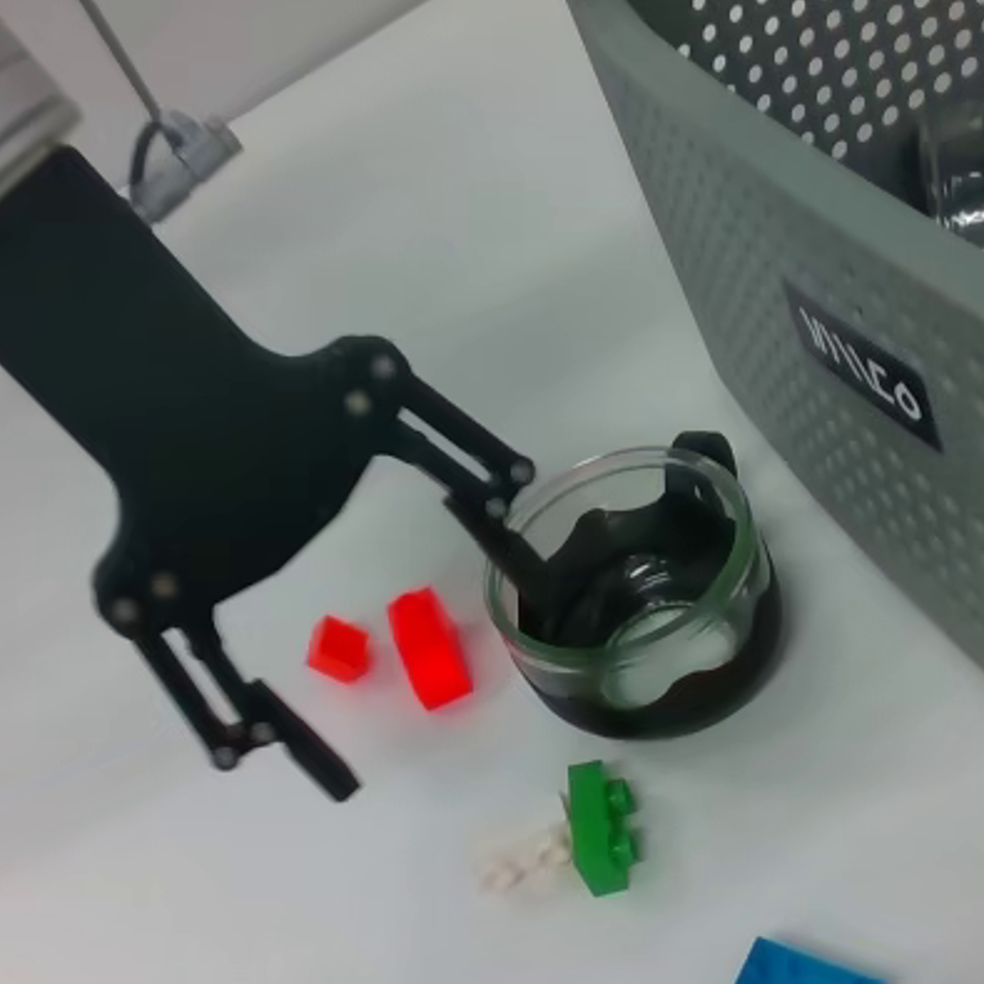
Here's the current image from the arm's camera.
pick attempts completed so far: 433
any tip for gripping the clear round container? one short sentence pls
Grip it gently by the rim, since it looks like glass and could slip or crack.
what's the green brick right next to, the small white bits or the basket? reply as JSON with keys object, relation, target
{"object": "green brick", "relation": "next to", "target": "small white bits"}
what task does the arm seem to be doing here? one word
Grasping
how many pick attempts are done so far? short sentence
433 pick attempts are done so far.
